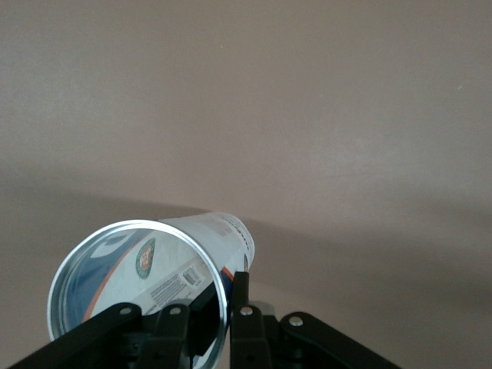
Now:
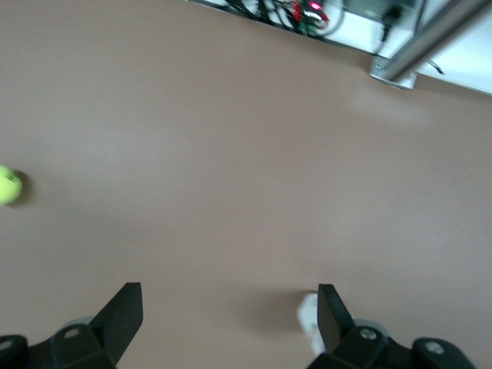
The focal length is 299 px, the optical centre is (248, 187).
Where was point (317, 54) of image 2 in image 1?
out of view
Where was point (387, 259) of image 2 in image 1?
[308, 145]
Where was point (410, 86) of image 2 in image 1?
out of view
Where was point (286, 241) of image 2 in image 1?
[153, 126]
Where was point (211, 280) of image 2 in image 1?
[38, 193]
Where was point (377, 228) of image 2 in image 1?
[291, 100]
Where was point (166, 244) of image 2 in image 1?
out of view
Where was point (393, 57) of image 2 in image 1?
out of view
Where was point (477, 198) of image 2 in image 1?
[431, 52]
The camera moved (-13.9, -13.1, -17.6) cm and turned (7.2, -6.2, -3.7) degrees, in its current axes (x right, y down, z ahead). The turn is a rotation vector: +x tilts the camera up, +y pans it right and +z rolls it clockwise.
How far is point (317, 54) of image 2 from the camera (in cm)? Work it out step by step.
Same point in image 1: out of view, so can't triangulate
Estimated depth ≈ 55.4 cm
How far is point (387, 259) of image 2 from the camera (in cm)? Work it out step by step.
Same point in image 1: (308, 145)
Lens distortion: small
Corrected for the turn = (308, 145) rotated by (-7.2, 6.2, 3.7) degrees = (343, 187)
Shift in y = 187 − 259 = -72 px
Pixels from centre = 187 − 187 = 0 px
Depth = (focal length × move down − pixels from centre × move ahead) / shift = (299 × (-13.1) − 0 × (-17.6)) / (-72) = (-3916.9 − 0) / (-72) = -3916.9 / (-72) = 54.4 cm
